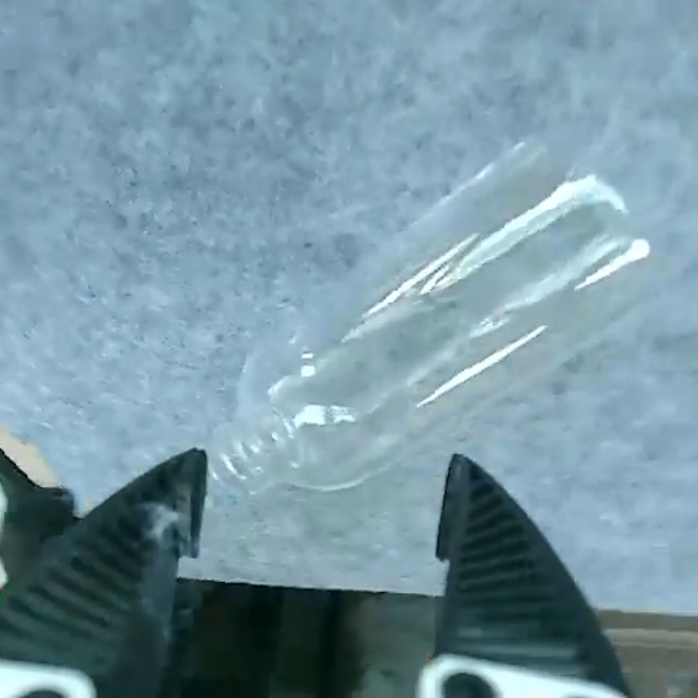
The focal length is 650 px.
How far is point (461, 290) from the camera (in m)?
0.163
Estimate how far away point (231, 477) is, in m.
0.203
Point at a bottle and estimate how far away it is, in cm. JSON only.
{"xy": [525, 262], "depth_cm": 15.7}
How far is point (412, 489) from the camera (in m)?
0.191
